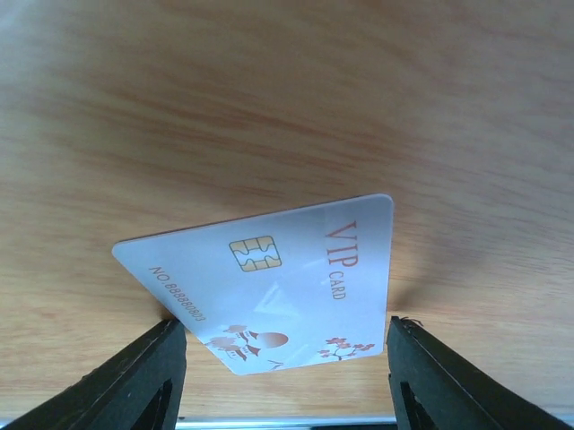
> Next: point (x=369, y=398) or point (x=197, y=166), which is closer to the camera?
Point (x=197, y=166).
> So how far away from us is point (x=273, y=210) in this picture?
0.064 m.
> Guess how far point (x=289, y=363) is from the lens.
0.125 m.
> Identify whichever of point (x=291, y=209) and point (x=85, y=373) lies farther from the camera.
Point (x=85, y=373).
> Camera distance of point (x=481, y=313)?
0.112 m.
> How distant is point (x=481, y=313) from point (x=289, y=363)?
0.066 m.
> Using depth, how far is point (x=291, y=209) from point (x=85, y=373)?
0.103 m.
